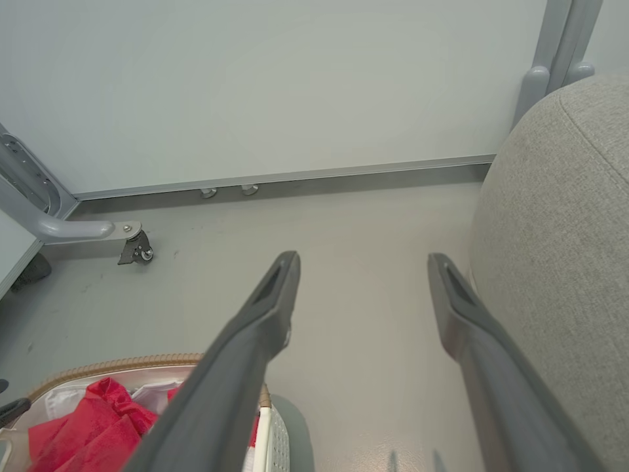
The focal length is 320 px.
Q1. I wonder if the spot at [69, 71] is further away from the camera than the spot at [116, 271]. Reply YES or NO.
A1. NO

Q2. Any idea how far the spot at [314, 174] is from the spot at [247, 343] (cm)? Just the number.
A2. 59.9

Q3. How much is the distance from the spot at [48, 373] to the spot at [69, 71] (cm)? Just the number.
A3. 49.6

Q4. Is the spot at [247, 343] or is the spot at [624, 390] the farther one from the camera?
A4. spot at [624, 390]

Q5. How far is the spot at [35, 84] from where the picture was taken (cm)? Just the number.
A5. 57.3

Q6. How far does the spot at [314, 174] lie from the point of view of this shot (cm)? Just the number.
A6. 65.6

